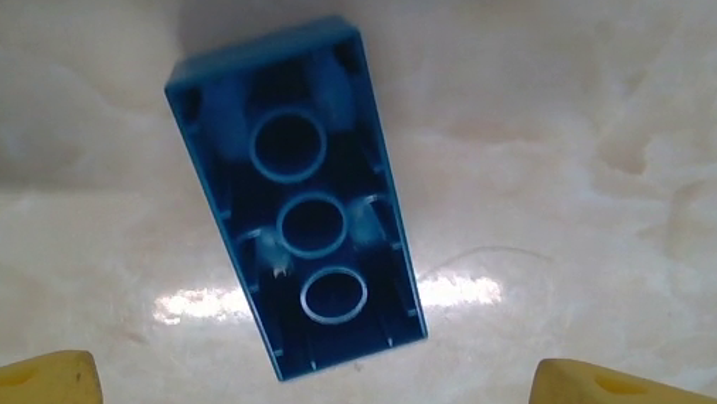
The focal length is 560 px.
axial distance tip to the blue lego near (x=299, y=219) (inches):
0.9
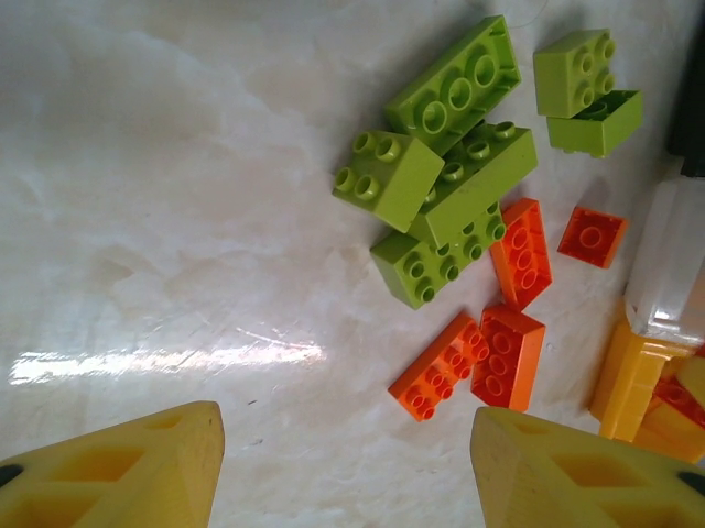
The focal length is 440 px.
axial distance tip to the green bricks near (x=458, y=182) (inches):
4.1
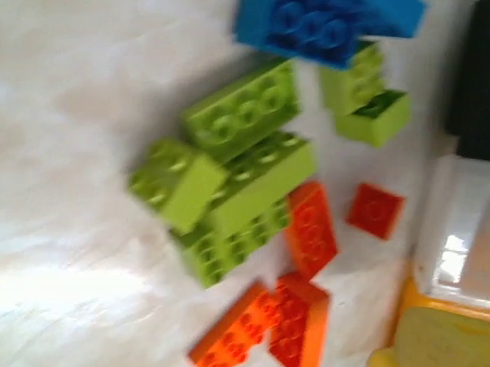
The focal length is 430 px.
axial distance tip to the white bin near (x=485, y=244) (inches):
10.8
